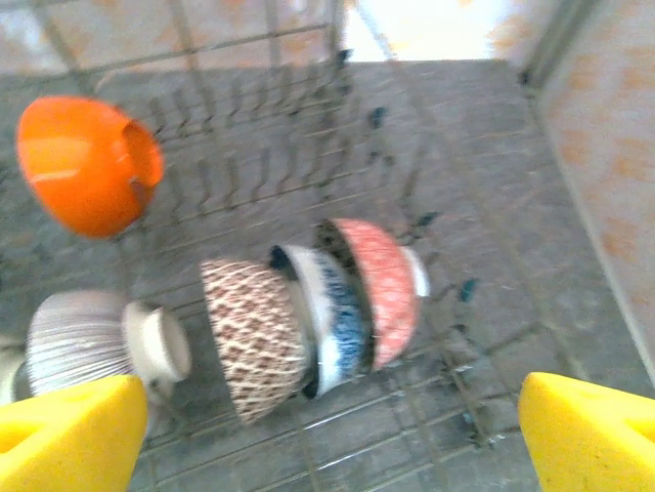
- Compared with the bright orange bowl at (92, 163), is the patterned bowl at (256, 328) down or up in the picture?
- down
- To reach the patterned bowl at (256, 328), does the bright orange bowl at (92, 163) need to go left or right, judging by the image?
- right
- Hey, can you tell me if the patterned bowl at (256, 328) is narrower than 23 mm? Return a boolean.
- false
